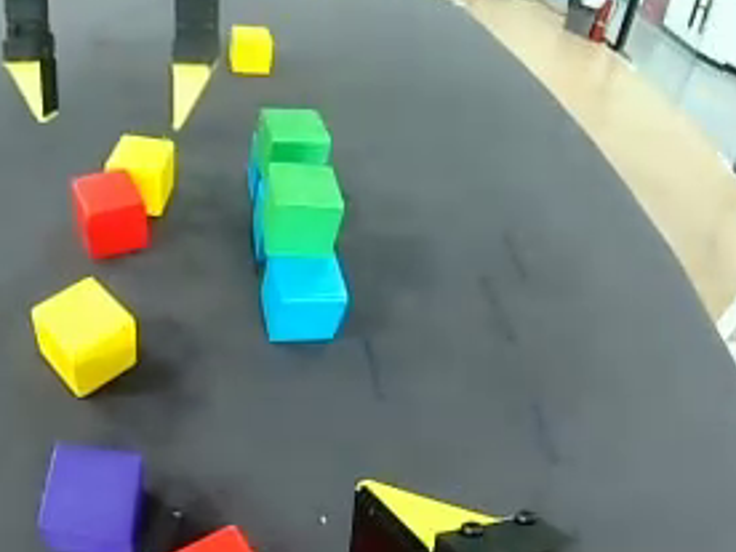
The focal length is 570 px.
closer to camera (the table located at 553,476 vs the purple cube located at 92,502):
purple cube
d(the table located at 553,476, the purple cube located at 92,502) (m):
0.200
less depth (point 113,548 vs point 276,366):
point 113,548
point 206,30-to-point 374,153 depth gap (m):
0.145
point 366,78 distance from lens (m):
0.475
